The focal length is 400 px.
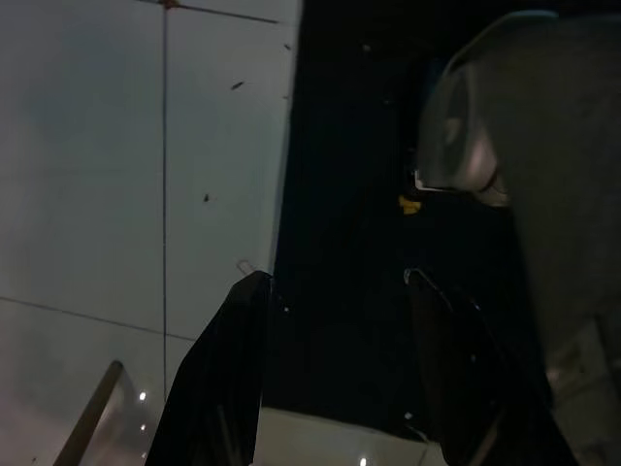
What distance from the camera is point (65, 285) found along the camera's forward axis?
2.710ft

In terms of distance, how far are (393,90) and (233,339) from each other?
0.561 meters

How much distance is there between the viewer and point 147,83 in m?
0.659

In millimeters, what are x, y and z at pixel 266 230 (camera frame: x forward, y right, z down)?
(701, -85, -2)

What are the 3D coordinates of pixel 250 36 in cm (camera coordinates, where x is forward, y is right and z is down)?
(60.2, -9.7, -29.9)

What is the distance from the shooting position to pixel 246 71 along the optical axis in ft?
2.030

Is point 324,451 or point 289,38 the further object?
point 324,451

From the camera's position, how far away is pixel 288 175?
0.654 m

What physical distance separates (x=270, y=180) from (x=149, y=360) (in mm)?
494

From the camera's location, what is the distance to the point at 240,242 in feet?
2.369

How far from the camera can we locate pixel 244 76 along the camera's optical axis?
0.622m

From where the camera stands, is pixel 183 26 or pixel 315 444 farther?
pixel 315 444

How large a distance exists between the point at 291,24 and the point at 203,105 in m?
0.190

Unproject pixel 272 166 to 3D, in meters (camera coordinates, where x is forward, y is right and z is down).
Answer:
(0.661, -0.070, -0.109)

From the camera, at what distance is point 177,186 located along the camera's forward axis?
2.324 ft

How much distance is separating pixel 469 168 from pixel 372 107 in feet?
1.222

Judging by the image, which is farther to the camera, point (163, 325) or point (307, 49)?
point (163, 325)

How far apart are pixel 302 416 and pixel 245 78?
679mm

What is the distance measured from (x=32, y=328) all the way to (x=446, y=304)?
3.394ft

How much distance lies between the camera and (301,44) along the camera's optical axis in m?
0.592

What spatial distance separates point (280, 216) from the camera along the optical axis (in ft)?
2.240
